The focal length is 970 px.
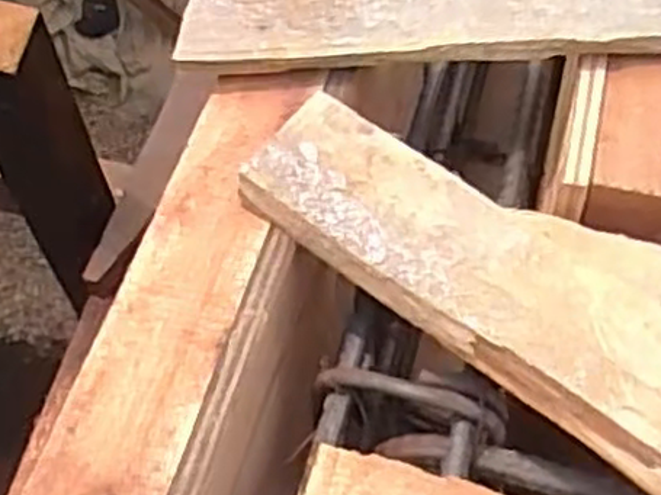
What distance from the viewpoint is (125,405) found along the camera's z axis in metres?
0.39

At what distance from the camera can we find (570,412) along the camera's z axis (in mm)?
382

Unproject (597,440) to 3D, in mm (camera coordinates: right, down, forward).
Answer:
(100, 72, 381)

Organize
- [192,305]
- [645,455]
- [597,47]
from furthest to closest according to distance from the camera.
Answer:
1. [597,47]
2. [192,305]
3. [645,455]

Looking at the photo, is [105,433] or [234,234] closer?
[105,433]

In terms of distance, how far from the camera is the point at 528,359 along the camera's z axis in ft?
1.26

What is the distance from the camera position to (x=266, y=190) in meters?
0.42

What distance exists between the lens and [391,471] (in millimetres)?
396

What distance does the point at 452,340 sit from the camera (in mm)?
398

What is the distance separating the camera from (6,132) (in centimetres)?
76.0

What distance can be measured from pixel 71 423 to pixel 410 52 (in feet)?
0.74

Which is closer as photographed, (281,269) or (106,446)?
(106,446)

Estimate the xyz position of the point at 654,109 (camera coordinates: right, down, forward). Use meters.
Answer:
(0.151, -0.065, 0.455)

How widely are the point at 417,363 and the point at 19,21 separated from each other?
0.43m

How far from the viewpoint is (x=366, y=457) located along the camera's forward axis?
1.312ft

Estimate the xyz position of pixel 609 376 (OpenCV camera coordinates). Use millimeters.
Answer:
(105, 48, 380)

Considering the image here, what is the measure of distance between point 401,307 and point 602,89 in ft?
0.52

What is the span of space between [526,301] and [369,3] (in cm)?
17.3

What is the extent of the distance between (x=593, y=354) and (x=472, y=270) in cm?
5.6

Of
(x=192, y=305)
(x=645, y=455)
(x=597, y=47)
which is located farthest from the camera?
(x=597, y=47)

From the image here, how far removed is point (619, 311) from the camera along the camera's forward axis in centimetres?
39.4

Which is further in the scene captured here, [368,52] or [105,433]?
[368,52]

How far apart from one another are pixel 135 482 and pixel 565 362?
0.17 meters
